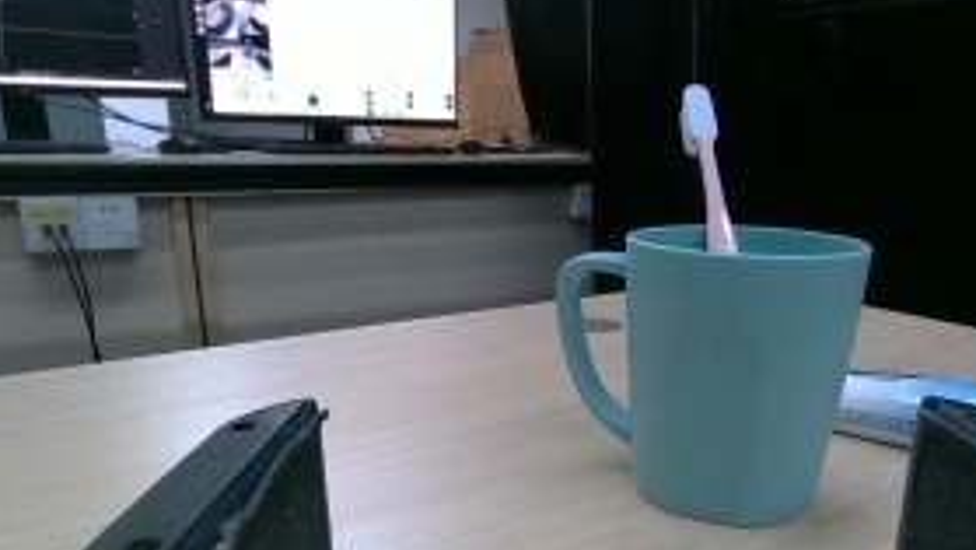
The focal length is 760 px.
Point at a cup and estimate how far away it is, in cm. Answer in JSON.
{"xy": [743, 320], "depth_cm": 24.7}
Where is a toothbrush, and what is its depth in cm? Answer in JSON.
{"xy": [694, 120], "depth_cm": 33.0}
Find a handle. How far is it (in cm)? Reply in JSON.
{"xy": [592, 260], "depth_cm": 30.1}
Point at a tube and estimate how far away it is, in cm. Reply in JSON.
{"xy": [876, 411], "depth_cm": 35.2}
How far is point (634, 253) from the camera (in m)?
0.268
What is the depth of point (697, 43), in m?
1.340
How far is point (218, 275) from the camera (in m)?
1.425
